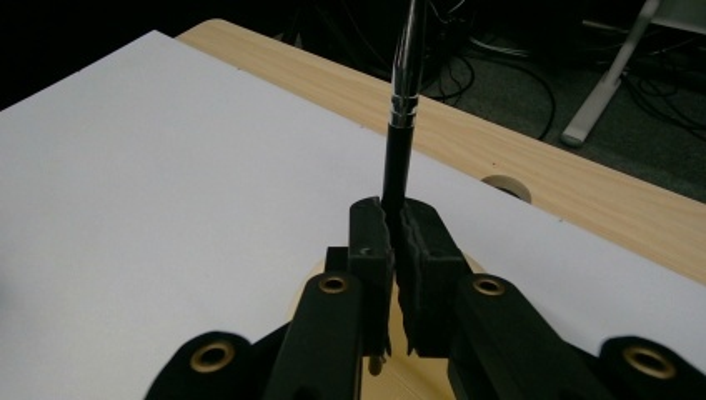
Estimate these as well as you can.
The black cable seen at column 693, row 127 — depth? 1277 millimeters
